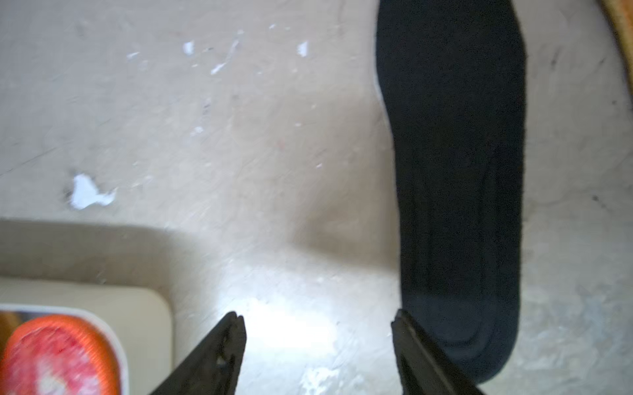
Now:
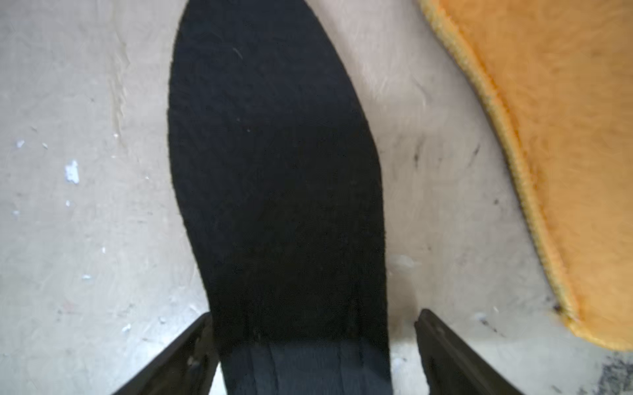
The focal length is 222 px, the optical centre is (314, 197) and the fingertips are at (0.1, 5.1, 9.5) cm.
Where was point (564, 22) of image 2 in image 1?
out of view
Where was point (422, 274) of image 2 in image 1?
[549, 152]
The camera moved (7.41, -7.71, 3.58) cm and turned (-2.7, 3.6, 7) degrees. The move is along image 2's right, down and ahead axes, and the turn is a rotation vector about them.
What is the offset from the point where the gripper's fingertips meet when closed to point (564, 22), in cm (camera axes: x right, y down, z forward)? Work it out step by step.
Match in image 1: out of view, so can't triangulate
Depth by eye ≈ 7.9 cm
Right of the camera ≈ 9.0 cm
Down from the camera ≈ -5.9 cm
From the fingertips = (right, down, depth) − fingertips = (9.0, -5.9, 7.9) − (0.1, 5.1, 9.5) = (8.9, -11.0, -1.6) cm
If I closed now, would that point be between the fingertips? no
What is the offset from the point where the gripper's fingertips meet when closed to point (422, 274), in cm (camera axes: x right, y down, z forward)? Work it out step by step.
Match in image 1: (549, 152)
Lens distortion: small
Without the rotation = (549, 152) rotated by (2.7, -3.6, -7) degrees = (517, 118)
Parallax in y = 118 − 274 = -156 px
Pixels from centre = 118 − 197 = -79 px
Depth = (focal length × move down − pixels from centre × move ahead) / parallax = (222 × (-7.71) − (-79) × 3.58) / (-156) = (-1711.62 − (-282.82)) / (-156) = -1428.8 / (-156) = 9.2 cm
Right of the camera ≈ 4.5 cm
Down from the camera ≈ 3.0 cm
From the fingertips = (right, down, depth) − fingertips = (4.5, 3.0, 9.2) − (0.1, 5.1, 9.5) = (4.4, -2.1, -0.3) cm
If I closed now, would that point be between the fingertips? no
